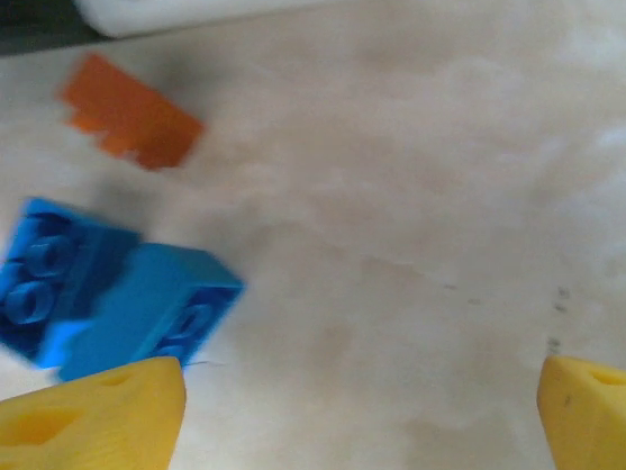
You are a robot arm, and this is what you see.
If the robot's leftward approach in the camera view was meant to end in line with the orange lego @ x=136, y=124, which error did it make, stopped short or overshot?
stopped short
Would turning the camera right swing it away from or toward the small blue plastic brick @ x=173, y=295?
away from
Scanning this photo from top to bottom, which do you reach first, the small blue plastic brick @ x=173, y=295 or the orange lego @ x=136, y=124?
the orange lego
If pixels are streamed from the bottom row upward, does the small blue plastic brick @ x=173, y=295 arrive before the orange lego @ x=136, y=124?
yes
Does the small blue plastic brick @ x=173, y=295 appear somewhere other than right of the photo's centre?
yes
